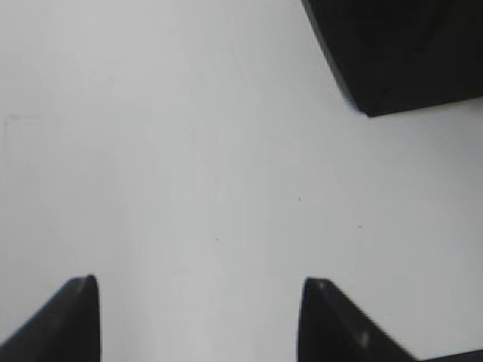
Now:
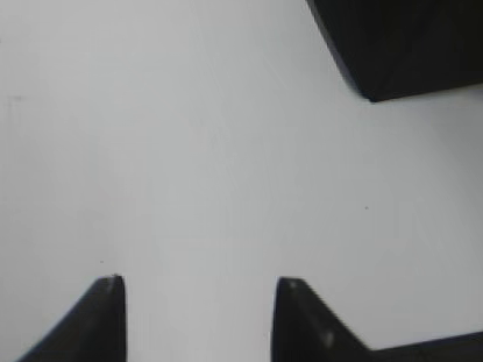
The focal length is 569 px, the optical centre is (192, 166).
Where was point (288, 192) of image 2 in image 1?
[284, 210]
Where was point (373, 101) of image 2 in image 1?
[370, 116]
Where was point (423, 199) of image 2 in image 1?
[418, 217]
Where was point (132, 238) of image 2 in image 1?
[129, 257]
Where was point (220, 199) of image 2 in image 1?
[217, 218]
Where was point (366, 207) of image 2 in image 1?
[361, 225]
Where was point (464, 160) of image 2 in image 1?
[461, 176]
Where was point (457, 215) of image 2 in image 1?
[452, 233]
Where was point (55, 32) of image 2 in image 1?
[53, 47]
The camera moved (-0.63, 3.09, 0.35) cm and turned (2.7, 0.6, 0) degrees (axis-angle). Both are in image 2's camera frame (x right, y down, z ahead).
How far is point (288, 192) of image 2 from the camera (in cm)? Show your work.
Match in image 1: (284, 210)
Lens distortion: small
Without the rotation = (284, 210) rotated by (-2.7, -0.6, 0) degrees = (278, 237)
Disparity in y = 237 − 192 = 45 px
Pixels from centre = 237 − 166 = 71 px
Depth = (focal length × move down − pixels from centre × move ahead) / disparity = (569 × 3.09 − 71 × 0.35) / 45 = (1758.21 − 24.85) / 45 = 1733.36 / 45 = 38.5 cm
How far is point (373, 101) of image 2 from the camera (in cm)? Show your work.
Match in image 1: (370, 116)
Lens distortion: small
Without the rotation = (370, 116) rotated by (-2.7, -0.6, 0) degrees = (363, 143)
Disparity in y = 143 − 101 = 42 px
Pixels from centre = 143 − 166 = -23 px
Depth = (focal length × move down − pixels from centre × move ahead) / disparity = (569 × 3.09 − (-23) × 0.35) / 42 = (1758.21 − (-8.05)) / 42 = 1766.26 / 42 = 42.1 cm
